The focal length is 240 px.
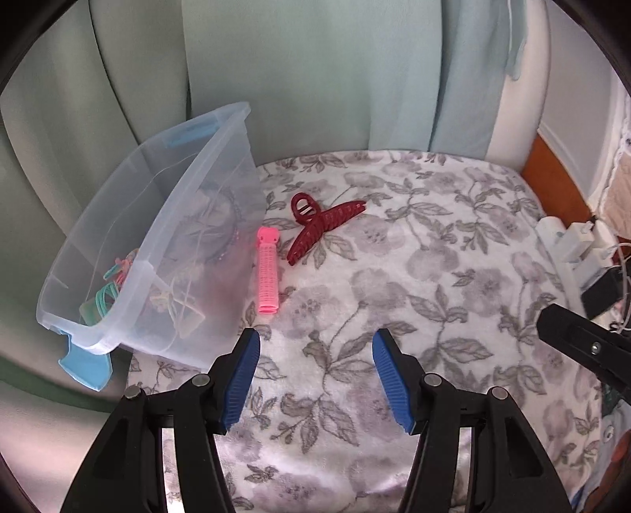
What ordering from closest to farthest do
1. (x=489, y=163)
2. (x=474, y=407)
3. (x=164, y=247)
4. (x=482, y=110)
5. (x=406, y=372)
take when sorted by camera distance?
(x=474, y=407) → (x=406, y=372) → (x=164, y=247) → (x=482, y=110) → (x=489, y=163)

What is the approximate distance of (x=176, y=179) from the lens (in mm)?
330

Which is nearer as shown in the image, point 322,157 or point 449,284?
point 449,284

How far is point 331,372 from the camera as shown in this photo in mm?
212

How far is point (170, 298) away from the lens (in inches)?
5.47

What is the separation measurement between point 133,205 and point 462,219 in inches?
18.33

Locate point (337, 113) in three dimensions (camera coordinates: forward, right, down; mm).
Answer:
(321, 36, -248)

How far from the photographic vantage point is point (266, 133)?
349 millimetres

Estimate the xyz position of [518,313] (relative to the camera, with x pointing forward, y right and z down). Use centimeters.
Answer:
(19.8, 23.1, 4.8)

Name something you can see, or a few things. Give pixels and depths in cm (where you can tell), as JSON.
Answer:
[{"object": "floral blanket", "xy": [434, 284], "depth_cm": 24.1}, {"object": "clear bin", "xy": [118, 276]}]

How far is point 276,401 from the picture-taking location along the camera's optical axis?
203 millimetres

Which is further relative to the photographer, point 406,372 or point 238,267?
point 238,267

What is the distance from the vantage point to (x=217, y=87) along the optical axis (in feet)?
0.835

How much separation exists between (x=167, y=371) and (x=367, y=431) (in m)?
0.234

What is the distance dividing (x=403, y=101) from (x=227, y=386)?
389mm

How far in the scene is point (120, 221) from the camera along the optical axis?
24.6cm

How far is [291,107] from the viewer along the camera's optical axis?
306 mm

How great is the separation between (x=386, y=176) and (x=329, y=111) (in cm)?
13.8
